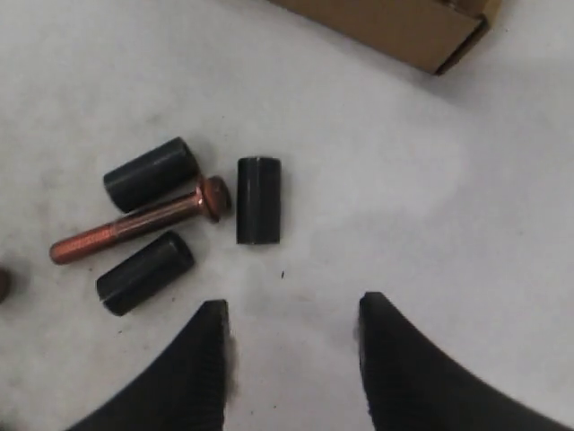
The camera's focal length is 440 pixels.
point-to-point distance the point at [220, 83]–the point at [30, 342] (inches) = 4.7
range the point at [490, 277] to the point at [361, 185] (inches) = 2.3
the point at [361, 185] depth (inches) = 6.5
